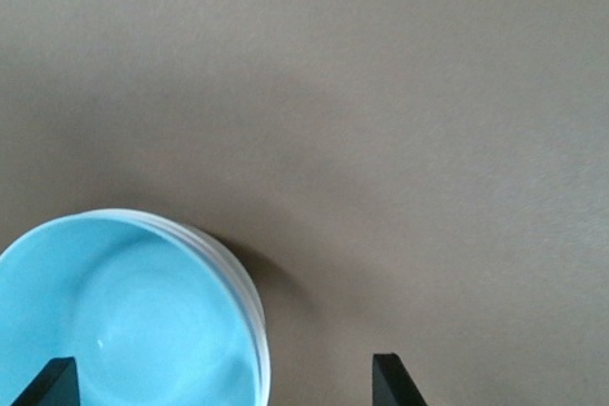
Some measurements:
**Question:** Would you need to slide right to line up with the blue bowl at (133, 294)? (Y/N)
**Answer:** N.

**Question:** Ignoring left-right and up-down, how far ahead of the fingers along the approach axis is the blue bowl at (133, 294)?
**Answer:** Approximately 2.7 in.

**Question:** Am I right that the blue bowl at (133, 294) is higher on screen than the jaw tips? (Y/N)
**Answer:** Y.

